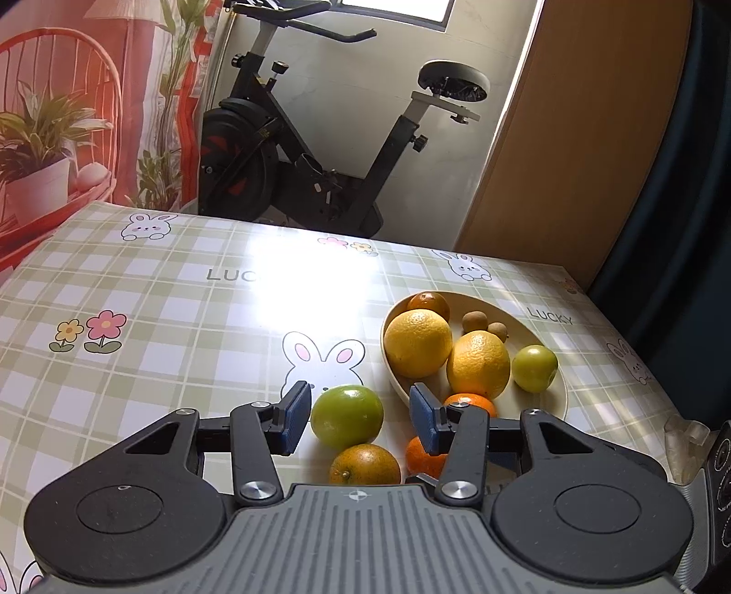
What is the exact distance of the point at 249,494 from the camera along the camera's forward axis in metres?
0.061

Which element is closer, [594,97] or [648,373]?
[648,373]

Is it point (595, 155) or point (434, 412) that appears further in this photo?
point (595, 155)

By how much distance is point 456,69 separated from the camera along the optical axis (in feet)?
2.129

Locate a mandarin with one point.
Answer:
(423, 455)

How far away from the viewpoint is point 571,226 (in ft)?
1.883

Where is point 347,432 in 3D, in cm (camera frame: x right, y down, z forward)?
(-0.6, 7.5, 19.9)

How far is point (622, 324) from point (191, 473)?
0.738 metres

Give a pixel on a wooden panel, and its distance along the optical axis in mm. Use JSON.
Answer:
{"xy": [571, 137], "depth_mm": 482}

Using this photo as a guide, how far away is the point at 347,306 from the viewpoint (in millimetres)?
351

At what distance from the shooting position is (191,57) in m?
0.692

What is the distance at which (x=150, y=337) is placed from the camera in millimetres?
252

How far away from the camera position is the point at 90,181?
0.459 m

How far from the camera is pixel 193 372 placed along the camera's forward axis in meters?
0.241

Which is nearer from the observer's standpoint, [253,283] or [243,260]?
[253,283]

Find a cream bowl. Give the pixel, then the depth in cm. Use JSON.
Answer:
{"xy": [560, 389], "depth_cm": 28.7}

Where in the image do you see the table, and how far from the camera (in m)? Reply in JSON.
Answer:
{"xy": [183, 320], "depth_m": 0.279}

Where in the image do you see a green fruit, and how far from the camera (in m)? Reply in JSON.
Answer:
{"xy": [533, 368], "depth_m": 0.284}

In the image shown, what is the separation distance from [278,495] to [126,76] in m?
0.765

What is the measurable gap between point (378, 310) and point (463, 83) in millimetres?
708

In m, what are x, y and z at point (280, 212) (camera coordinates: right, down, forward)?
(-0.295, -0.366, 1.248)

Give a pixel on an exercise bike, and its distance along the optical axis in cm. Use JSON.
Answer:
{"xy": [293, 137], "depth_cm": 98.1}

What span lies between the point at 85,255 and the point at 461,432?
42.4 cm
